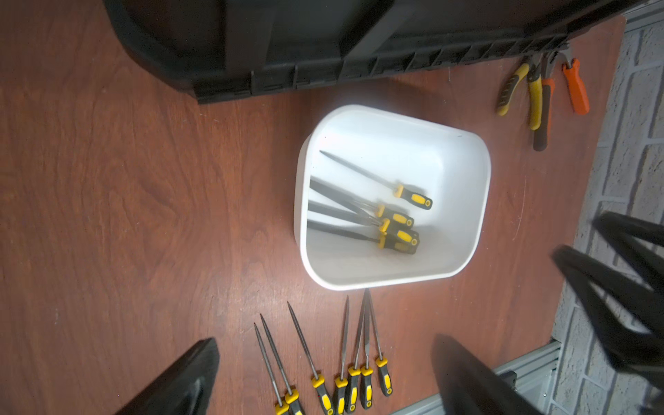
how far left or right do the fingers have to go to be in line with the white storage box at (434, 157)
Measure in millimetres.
Right by 153 mm.
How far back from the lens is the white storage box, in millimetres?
332 mm.
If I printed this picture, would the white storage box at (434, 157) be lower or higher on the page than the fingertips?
Higher.
